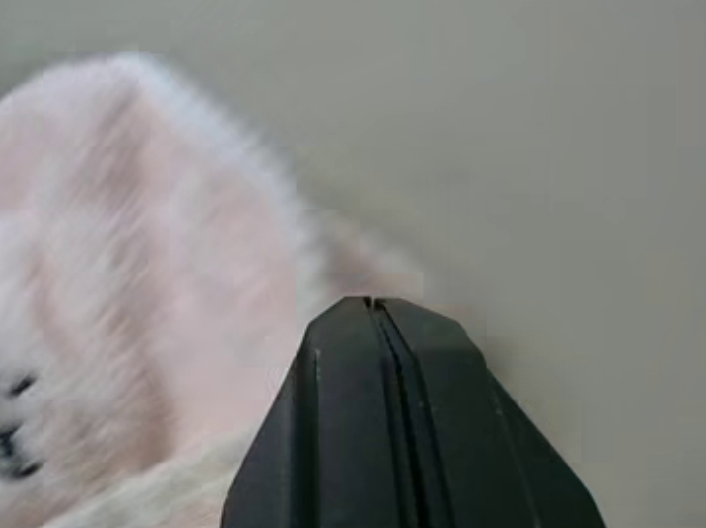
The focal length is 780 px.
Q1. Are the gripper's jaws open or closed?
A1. Closed

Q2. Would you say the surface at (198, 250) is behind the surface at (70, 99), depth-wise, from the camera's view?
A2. no

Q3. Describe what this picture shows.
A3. A black gripper points over a plain greyish surface, beside a fuzzy pale pink and white fabric item with small dark markings on the left.

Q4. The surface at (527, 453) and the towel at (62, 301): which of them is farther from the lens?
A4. towel at (62, 301)

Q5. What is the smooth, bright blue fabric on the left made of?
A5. The fabric on the left is not smooth or bright blue; it is fuzzy and pale pink and white, and its material can't be told for sure.

